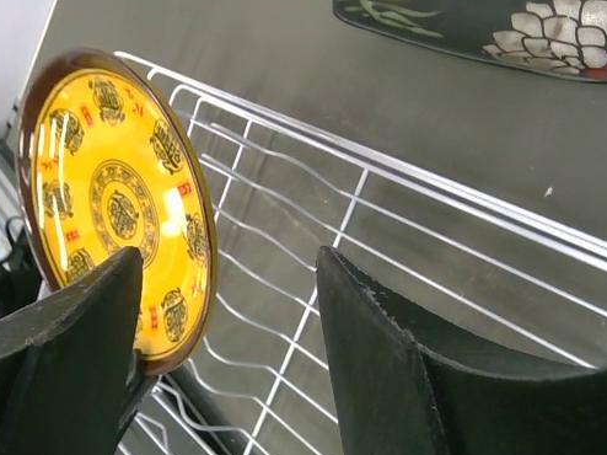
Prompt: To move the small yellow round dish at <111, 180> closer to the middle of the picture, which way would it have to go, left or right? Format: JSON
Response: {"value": "right"}

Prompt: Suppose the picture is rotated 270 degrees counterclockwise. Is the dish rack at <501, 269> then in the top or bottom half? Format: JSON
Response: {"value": "bottom"}

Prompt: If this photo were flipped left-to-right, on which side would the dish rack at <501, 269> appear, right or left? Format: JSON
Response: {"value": "left"}

